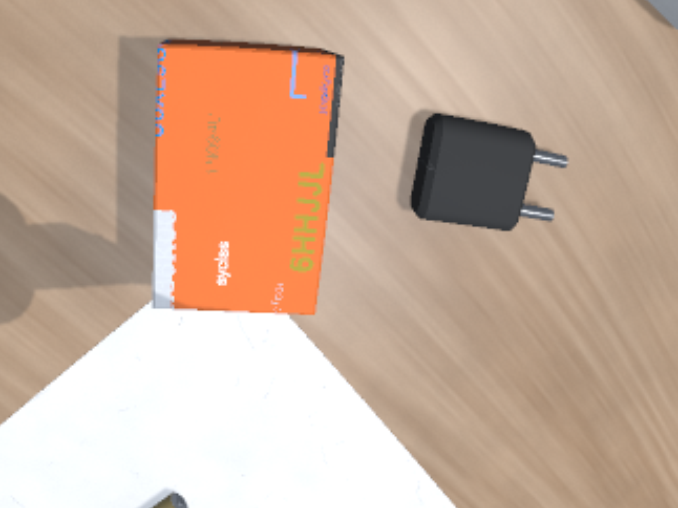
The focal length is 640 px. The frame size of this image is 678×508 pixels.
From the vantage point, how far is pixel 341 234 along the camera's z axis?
8.27 inches

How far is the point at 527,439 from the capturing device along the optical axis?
26.0cm

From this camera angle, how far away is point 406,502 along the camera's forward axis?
261 millimetres

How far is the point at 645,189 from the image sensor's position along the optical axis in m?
0.225

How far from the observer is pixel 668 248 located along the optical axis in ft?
0.777

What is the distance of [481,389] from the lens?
0.245 metres

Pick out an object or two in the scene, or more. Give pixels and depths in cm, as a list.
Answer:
- box (242, 175): 15.9 cm
- charger (477, 173): 19.6 cm

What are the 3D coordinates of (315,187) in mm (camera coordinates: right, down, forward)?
(-6, -17, 163)

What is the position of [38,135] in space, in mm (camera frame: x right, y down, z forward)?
(-91, -39, 179)

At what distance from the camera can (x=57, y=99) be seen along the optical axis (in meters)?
0.176

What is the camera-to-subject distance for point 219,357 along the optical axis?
0.218 meters
